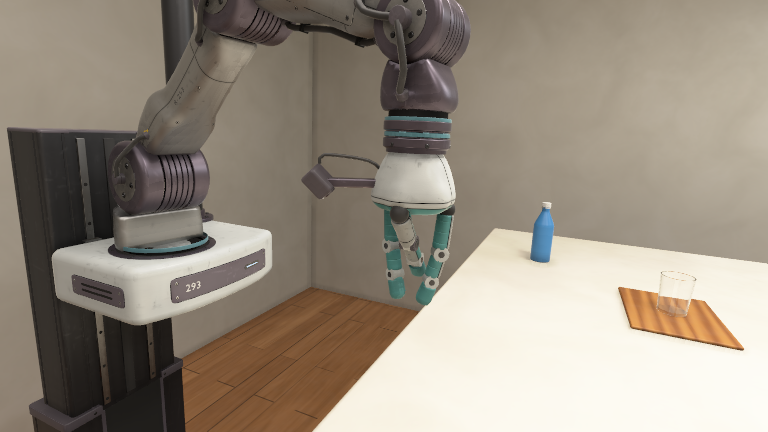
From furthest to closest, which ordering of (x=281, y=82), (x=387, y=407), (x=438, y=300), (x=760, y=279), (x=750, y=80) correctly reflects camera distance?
(x=281, y=82)
(x=750, y=80)
(x=760, y=279)
(x=438, y=300)
(x=387, y=407)

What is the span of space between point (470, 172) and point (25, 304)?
8.164 feet

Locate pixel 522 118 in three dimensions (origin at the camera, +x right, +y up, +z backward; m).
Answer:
(0.908, 0.639, -2.653)

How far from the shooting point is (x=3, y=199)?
1554 millimetres

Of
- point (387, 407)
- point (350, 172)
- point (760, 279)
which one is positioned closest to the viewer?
point (387, 407)

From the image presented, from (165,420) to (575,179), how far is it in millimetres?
2515

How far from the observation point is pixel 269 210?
9.752ft

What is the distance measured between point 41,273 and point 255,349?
6.892 feet

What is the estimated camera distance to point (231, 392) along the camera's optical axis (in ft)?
6.954

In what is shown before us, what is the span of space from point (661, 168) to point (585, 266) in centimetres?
136.5

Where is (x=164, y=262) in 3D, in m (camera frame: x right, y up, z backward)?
(-0.293, -0.062, -0.541)

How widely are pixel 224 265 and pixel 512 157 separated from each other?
2425mm

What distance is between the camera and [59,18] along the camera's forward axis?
164.8 centimetres

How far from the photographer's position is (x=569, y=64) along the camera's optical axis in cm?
249.1

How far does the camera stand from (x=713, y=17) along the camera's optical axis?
2.175 meters

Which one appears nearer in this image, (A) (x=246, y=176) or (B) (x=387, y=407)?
(B) (x=387, y=407)

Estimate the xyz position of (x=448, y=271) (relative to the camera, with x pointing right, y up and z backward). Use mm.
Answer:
(485, -417, -3041)

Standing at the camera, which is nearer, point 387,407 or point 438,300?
point 387,407

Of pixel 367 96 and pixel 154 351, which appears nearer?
pixel 154 351

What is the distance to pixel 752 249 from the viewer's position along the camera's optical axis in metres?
2.268

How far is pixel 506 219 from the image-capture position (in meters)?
2.801

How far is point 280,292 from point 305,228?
22.26 inches

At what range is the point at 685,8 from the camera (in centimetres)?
221.8
